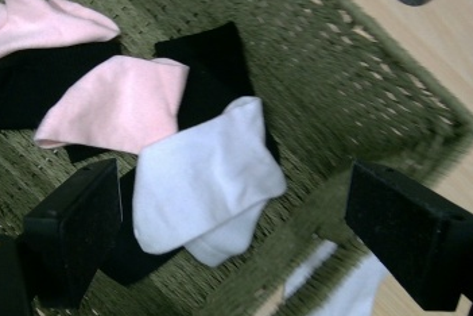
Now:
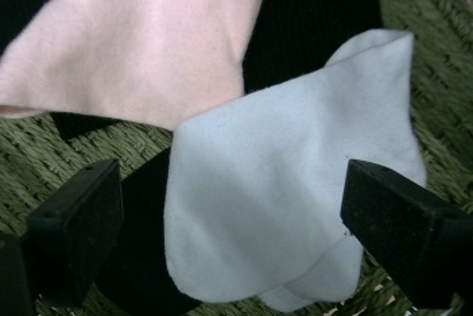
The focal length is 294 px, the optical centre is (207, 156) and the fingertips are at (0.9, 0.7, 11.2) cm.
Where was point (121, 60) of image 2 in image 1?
[109, 115]
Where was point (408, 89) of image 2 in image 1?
[263, 126]
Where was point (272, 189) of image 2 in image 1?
[193, 182]
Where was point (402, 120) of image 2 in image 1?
[258, 142]
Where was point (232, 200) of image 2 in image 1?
[171, 190]
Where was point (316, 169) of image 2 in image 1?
[219, 171]
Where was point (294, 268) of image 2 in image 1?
[206, 226]
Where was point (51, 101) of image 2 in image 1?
[70, 138]
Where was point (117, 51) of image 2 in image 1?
[107, 111]
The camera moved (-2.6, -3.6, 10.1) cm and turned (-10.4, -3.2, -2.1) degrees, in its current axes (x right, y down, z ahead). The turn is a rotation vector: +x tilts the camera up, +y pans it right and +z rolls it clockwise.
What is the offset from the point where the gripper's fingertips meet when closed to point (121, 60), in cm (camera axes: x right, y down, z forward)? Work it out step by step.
In image 1: (109, 115)
Lens distortion: small
With the camera's turn undone = (109, 115) rotated by (10.4, 3.2, 2.1) degrees = (126, 56)
Parallax in x = 126 - 121 = 5 px, too small to triangulate
Depth ~ 13.3 cm
Right of the camera = (x - centre x) * depth / focal length = (121 - 207) * 13.3 / 294 = -3.9 cm
Down from the camera = (y - centre y) * depth / focal length = (60 - 156) * 13.3 / 294 = -4.3 cm
From the fingertips = (right, down, depth) - fingertips = (-3.9, -4.3, 13.3) - (0.9, 0.7, 11.2) = (-4.8, -5.0, 2.1) cm
Would closing now pinch that exact spot? no
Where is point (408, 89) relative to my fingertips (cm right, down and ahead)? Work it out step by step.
In image 1: (263, 126)
Lens distortion: small
With the camera's turn undone = (263, 126) rotated by (10.4, 3.2, 2.1) degrees = (285, 72)
Parallax in x = 285 - 408 = -123 px
Pixels from centre = 285 - 207 = 78 px
Depth = (focal length * move right - pixels from centre * move ahead) / parallax = (294 * (-2.6) - 78 * 10.1) / (-123) = (-764.4 - 787.8) / (-123) = -1552.2 / (-123) = 12.6 cm
Right of the camera ~ 8.8 cm
Down from the camera ~ -2.9 cm
From the fingertips = (right, down, depth) - fingertips = (8.8, -2.9, 12.6) - (0.9, 0.7, 11.2) = (7.9, -3.6, 1.4) cm
Would closing now pinch that exact spot? no
